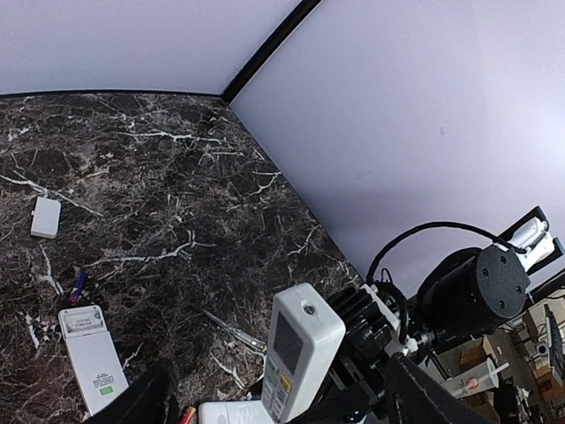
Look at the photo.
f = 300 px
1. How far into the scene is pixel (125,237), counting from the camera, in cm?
39.5
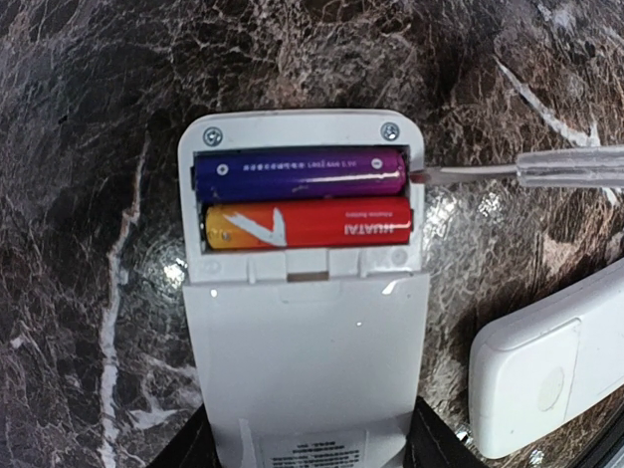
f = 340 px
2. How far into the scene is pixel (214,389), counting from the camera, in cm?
7.4
